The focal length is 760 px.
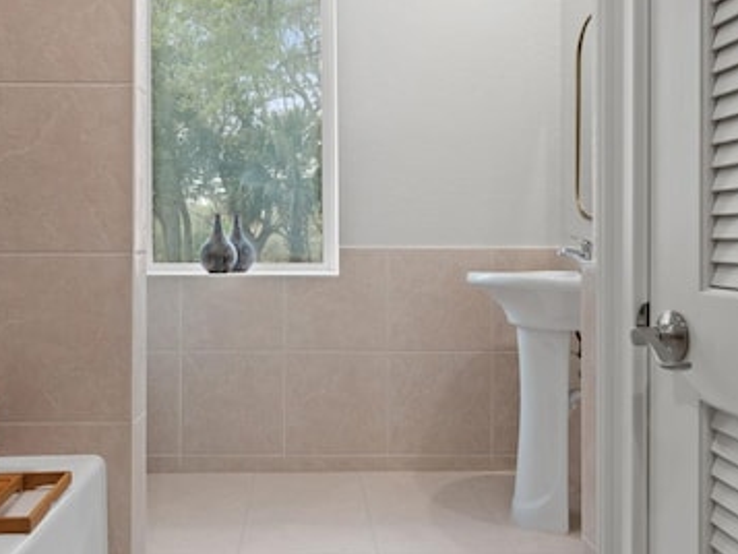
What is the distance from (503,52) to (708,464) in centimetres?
256

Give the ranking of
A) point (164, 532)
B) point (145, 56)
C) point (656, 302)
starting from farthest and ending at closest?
point (164, 532)
point (145, 56)
point (656, 302)

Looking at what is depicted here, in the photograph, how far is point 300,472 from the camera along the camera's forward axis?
3.21 meters

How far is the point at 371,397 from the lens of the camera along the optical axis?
3242 mm

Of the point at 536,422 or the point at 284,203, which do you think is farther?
the point at 284,203

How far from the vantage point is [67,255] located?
6.10ft

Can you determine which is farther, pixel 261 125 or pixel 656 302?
pixel 261 125

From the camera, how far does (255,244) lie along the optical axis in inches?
135

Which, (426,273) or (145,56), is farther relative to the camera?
(426,273)

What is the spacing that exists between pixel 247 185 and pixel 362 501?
4.79 ft

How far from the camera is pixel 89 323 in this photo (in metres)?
1.87

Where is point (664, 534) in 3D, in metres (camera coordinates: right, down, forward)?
(0.41, 0.36, 1.11)

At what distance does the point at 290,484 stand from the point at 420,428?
601 millimetres

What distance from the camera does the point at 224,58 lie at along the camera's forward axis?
11.1 feet

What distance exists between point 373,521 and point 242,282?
112 centimetres

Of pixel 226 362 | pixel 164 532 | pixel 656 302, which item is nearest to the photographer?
pixel 656 302

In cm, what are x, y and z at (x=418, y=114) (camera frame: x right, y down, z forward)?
(21, -69, 324)

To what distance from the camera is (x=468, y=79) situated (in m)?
3.25

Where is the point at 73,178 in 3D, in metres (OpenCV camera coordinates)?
(-0.75, -0.25, 1.85)

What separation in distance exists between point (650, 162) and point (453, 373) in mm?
2212

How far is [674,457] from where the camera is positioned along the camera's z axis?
3.54 feet

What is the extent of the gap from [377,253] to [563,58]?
1.14 metres

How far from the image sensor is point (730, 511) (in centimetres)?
96
